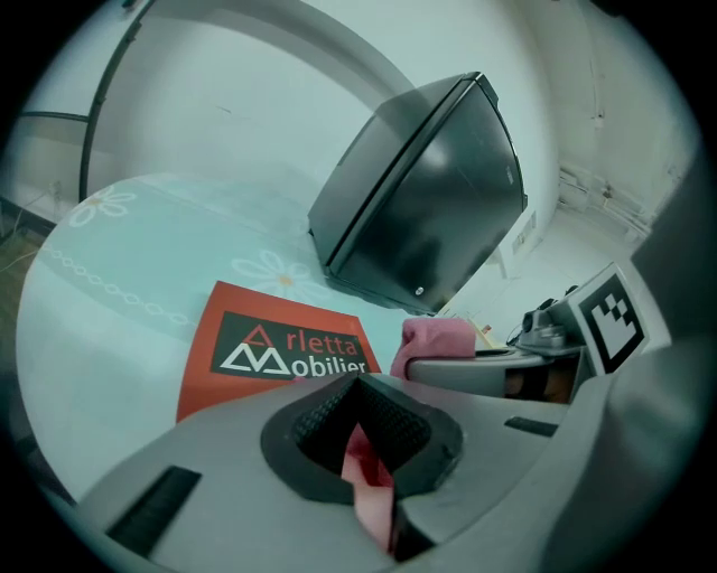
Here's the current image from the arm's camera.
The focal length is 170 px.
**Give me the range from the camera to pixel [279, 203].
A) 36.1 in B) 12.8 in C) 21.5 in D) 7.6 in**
C

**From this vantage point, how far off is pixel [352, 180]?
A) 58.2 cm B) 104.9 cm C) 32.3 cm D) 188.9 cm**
C

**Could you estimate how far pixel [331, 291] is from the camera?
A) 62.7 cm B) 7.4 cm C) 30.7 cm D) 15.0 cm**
C

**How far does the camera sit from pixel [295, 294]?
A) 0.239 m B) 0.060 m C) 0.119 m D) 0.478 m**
A

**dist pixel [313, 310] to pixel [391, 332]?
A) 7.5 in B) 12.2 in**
A

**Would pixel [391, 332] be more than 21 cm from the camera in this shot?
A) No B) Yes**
B

